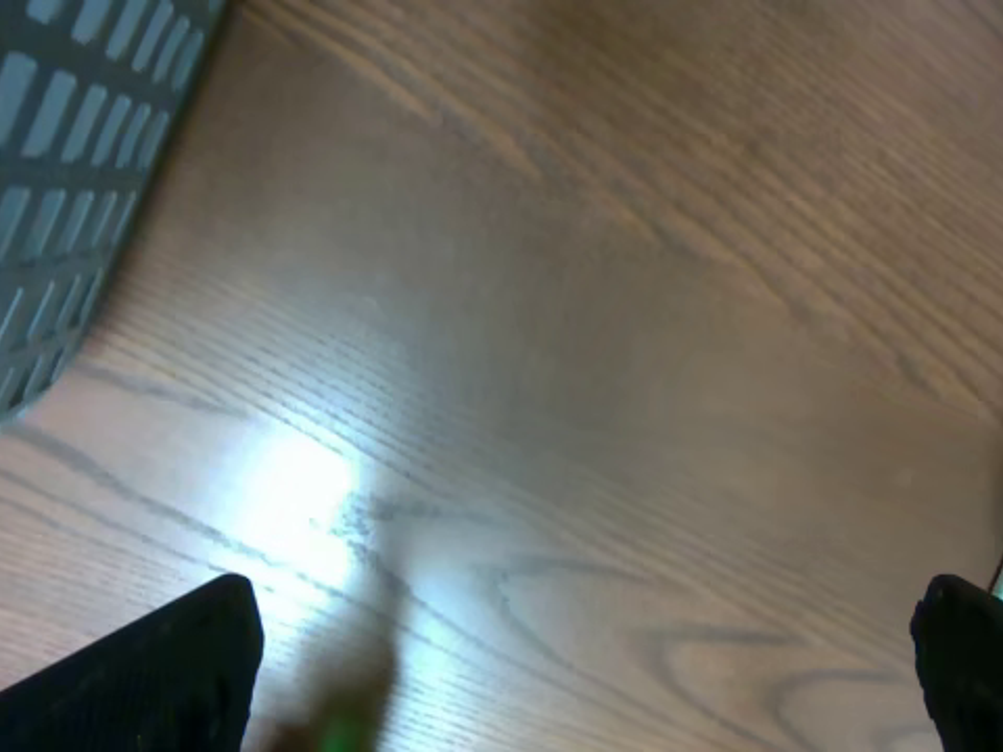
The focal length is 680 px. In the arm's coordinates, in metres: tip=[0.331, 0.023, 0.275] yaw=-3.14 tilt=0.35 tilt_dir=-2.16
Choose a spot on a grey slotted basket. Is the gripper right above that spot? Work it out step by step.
Grey slotted basket: pixel (49, 80)
Going straight down, the gripper lands at: (476, 351)
Error right in the image ≈ -0.127 m
Error up in the image ≈ 0.098 m
Image right, in the arm's axes = (cos(yaw), sin(yaw)) = (cos(-3.14), sin(-3.14)) = (-1.000, -0.002)
Image up, in the arm's axes = (-sin(yaw), cos(yaw)) = (0.002, -1.000)
Move = error right × image right + error up × image up = -0.127 × (-1.000, -0.002) + 0.098 × (0.002, -1.000) = (0.127, -0.098) m
Goal = tip + move = (0.331, 0.023) + (0.127, -0.098) = (0.458, -0.075) m
Distance to move = √(0.127² + (-0.098)²) = 0.160 m
Lined up (within 0.02 m)? 0.160 ≥ 0.02, so no
